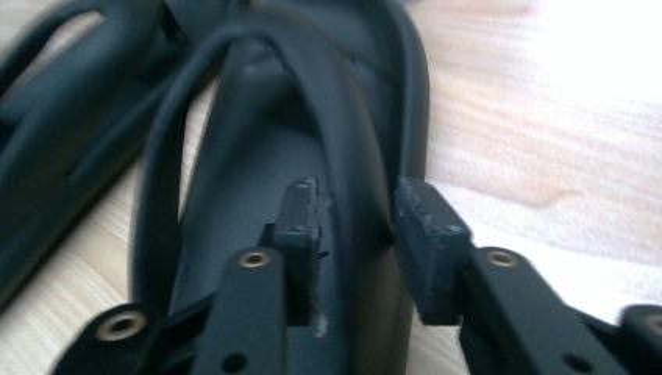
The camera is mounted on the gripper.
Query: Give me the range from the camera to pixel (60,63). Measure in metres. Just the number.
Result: 0.164
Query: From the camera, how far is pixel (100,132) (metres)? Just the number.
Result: 0.185
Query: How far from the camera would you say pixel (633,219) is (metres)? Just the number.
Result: 0.132
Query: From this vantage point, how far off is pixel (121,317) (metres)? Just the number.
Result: 0.059
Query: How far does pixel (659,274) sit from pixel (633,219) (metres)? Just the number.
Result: 0.021
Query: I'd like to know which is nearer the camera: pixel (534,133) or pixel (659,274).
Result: pixel (659,274)
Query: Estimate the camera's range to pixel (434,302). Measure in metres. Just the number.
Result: 0.074
